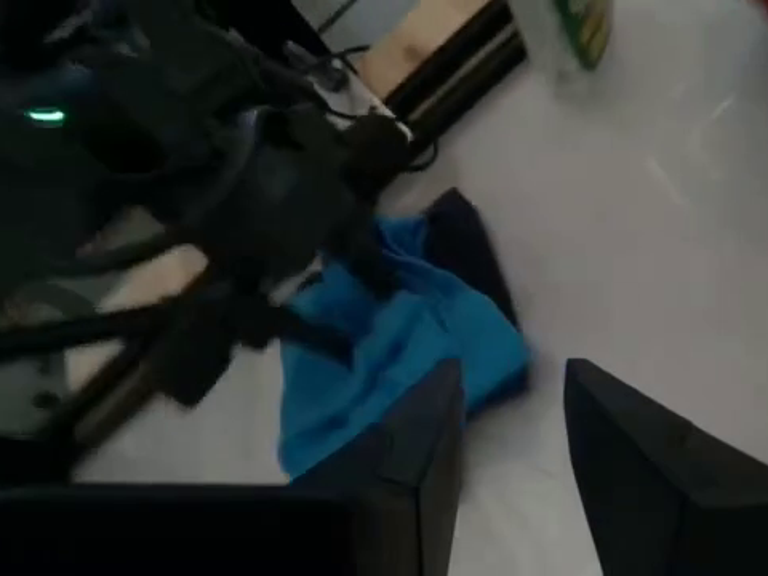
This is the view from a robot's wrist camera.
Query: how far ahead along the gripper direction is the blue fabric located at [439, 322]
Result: Approx. 19.2 cm
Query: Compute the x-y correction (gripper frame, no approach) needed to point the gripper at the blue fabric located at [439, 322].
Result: Left by 2.5 cm / down by 7.3 cm
